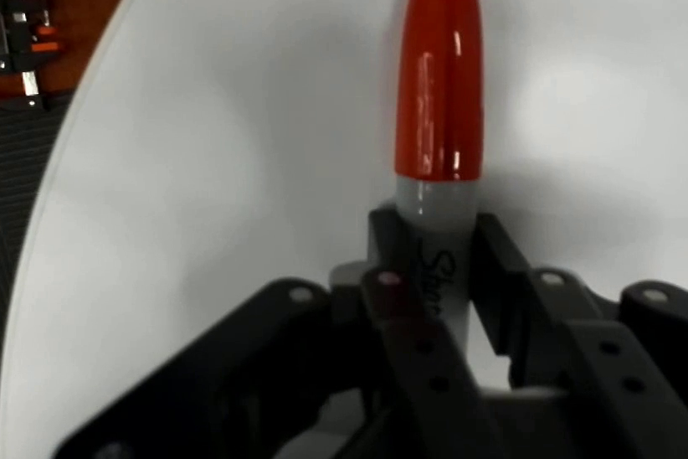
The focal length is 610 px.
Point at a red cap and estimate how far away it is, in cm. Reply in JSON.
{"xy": [439, 85], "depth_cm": 14.5}
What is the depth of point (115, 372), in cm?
18.3
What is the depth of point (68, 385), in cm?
18.3
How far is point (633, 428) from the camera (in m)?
0.08
